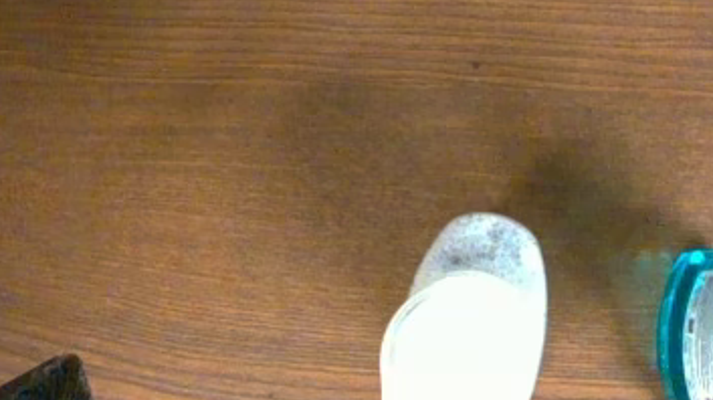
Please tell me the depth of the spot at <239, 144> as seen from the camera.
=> Close to 351 millimeters.
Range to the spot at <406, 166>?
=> It's roughly 329 millimeters from the lens.
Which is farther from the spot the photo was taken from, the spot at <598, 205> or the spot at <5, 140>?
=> That's the spot at <5, 140>.
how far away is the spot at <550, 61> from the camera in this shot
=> The depth is 319 millimeters.
